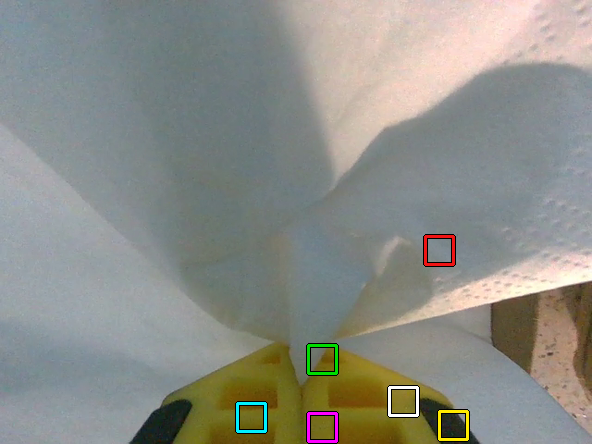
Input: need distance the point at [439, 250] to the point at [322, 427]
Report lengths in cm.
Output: 6
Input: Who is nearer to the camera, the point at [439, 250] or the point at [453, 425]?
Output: point at [453, 425]
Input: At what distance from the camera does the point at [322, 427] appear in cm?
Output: 6
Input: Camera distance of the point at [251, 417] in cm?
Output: 6
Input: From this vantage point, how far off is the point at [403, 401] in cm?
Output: 6
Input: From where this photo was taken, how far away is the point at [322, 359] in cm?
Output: 8
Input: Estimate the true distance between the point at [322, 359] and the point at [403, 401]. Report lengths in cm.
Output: 2
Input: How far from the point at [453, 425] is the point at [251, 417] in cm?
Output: 3
